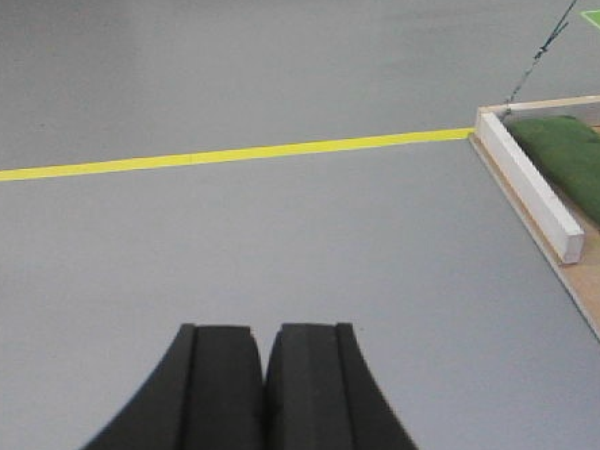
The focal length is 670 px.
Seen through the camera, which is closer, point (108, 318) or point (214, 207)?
point (108, 318)

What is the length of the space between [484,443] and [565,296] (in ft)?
1.29

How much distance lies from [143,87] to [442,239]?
119.0cm

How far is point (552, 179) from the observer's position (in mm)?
1617

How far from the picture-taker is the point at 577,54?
2247 millimetres

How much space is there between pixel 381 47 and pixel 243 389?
233.6 cm

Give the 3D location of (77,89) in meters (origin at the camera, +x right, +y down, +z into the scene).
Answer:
(-0.744, -0.453, 2.195)

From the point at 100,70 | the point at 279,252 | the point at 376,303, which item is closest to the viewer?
the point at 376,303

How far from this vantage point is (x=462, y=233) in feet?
4.95

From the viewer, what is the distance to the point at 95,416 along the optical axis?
3.818ft

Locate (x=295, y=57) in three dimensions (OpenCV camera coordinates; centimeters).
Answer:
(-1.6, -58.5, 231.3)

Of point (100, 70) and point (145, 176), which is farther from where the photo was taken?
point (100, 70)

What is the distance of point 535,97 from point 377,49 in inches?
22.55

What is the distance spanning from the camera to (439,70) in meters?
2.17

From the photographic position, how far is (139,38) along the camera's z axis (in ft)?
8.25

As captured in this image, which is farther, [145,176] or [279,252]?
[145,176]

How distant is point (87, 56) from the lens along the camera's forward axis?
2.41m

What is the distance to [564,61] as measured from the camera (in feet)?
7.27

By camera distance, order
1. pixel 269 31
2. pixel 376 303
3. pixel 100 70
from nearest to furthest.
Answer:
pixel 376 303 < pixel 100 70 < pixel 269 31

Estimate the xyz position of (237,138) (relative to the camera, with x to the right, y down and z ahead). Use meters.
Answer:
(-0.180, -0.249, 1.903)

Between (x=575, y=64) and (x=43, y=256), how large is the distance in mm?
1726

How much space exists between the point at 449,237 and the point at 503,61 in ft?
3.16

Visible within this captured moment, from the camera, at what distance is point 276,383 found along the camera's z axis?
4.53 inches
